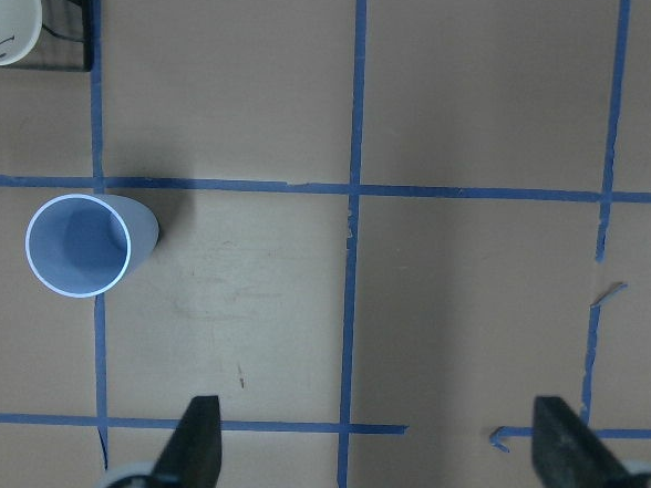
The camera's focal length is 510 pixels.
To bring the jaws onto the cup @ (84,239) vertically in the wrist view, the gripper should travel 0.4 in up.
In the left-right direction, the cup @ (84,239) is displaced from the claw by 9.2 in left.
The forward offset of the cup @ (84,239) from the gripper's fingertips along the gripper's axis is 11.7 in.
